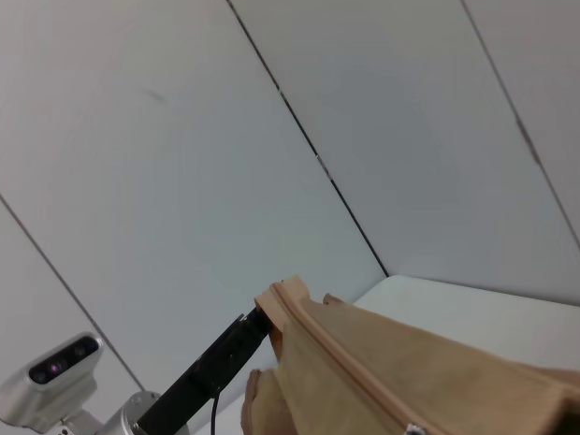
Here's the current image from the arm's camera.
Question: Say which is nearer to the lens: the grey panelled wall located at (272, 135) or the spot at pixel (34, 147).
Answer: the spot at pixel (34, 147)

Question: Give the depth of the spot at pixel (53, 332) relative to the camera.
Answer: 75.7 cm

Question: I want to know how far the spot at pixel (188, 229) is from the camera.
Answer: 82.0 cm

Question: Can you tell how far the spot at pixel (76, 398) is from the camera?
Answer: 40.5 cm

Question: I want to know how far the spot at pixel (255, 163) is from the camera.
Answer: 85.5 cm

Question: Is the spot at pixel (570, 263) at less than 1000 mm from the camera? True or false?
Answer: true

